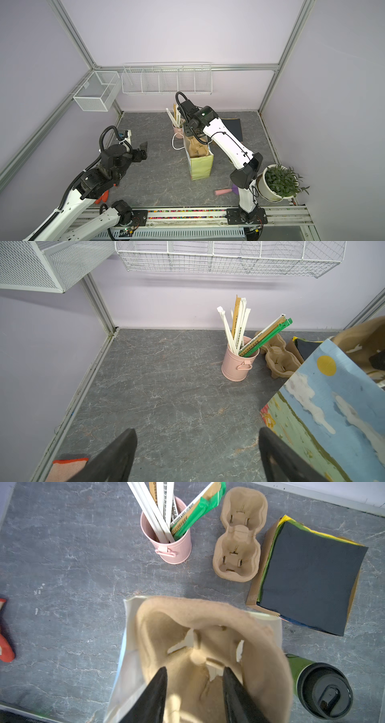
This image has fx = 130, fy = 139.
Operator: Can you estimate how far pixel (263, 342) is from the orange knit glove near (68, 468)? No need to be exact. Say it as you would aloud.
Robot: five hundred fifty-six millimetres
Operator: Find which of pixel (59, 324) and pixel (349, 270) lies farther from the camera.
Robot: pixel (349, 270)
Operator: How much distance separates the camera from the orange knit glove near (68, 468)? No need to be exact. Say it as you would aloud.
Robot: two hundred ninety-eight millimetres
